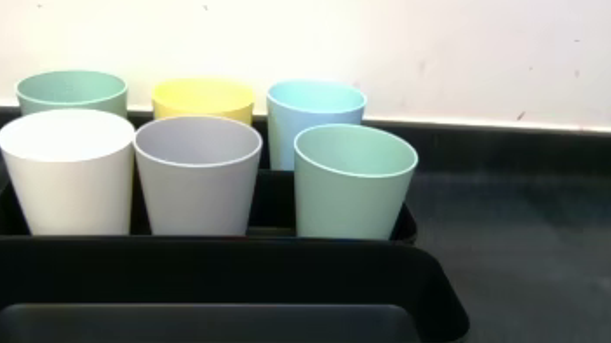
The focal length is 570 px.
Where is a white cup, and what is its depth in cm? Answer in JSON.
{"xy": [63, 145], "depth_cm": 35.1}
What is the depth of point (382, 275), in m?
0.336
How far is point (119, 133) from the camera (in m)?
0.342
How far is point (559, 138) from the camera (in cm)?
51.0
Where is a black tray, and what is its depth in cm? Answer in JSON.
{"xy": [124, 316], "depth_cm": 32.6}
